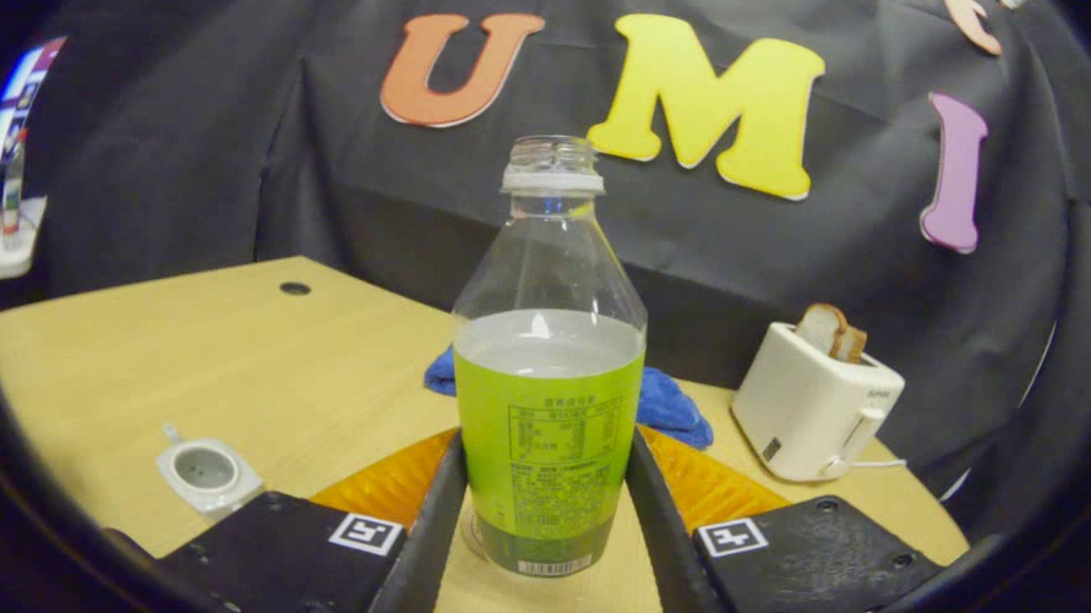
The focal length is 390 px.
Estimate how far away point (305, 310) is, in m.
0.520
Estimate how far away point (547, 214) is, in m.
0.110
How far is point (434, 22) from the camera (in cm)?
67.5
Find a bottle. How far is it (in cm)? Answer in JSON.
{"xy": [547, 310], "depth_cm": 10.3}
